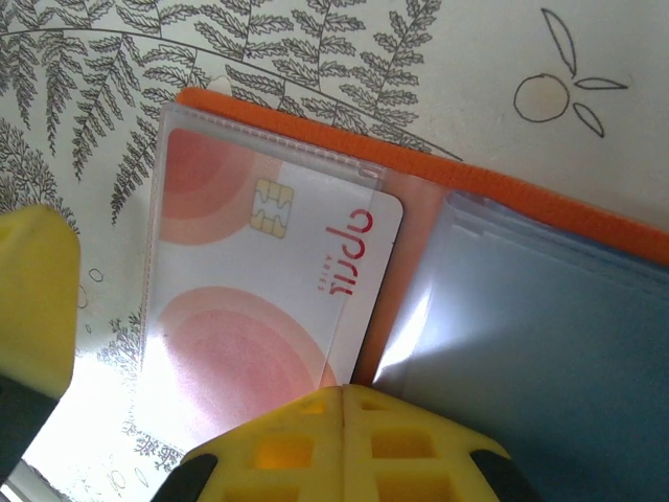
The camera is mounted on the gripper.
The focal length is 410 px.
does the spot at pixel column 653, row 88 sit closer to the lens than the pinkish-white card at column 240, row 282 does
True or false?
True

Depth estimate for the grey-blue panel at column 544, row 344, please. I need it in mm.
74

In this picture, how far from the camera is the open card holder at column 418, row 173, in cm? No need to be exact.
8

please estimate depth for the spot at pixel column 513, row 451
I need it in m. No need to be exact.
0.08

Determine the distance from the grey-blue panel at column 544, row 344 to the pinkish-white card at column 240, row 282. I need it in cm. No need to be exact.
7

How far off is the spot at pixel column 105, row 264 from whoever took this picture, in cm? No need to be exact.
13

